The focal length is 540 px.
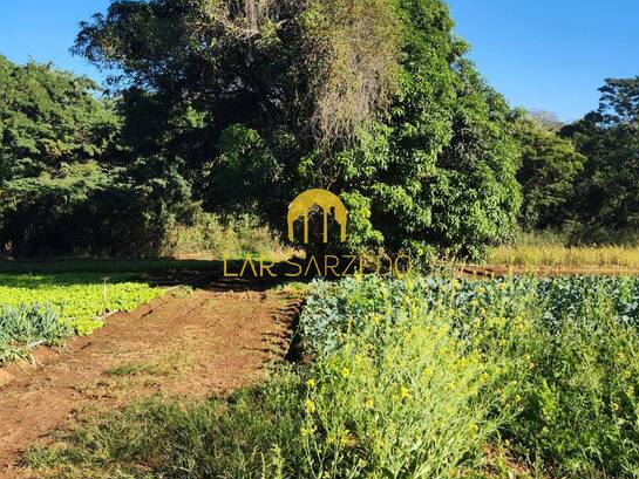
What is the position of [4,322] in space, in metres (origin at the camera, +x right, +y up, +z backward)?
(-3.49, -0.92, -5.99)

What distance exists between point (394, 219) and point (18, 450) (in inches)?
321

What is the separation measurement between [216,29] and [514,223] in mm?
8137

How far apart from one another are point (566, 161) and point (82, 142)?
761 inches

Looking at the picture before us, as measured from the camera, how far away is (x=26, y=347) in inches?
229

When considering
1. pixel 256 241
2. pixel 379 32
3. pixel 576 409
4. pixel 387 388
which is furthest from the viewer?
pixel 256 241

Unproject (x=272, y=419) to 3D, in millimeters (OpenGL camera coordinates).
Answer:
(-326, -1256, -3764)

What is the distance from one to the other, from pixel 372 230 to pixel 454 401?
295 inches

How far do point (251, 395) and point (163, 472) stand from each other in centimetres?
132

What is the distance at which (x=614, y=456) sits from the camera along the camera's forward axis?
117 inches

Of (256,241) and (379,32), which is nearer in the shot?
(379,32)

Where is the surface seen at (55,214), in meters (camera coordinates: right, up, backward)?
(-9.36, 0.87, -19.21)

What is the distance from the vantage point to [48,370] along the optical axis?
5554 mm

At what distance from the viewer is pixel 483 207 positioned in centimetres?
1087

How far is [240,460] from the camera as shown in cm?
296

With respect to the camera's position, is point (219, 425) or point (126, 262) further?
point (126, 262)

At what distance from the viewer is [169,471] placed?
125 inches

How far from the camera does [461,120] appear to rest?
36.9 ft

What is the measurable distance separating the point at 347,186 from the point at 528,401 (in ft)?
24.2

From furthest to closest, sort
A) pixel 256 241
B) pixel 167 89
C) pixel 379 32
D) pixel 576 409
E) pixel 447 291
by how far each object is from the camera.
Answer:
pixel 256 241 > pixel 167 89 > pixel 379 32 > pixel 447 291 > pixel 576 409

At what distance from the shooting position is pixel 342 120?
9.68 meters

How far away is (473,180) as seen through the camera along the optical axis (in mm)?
10852

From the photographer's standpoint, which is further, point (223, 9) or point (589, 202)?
point (589, 202)
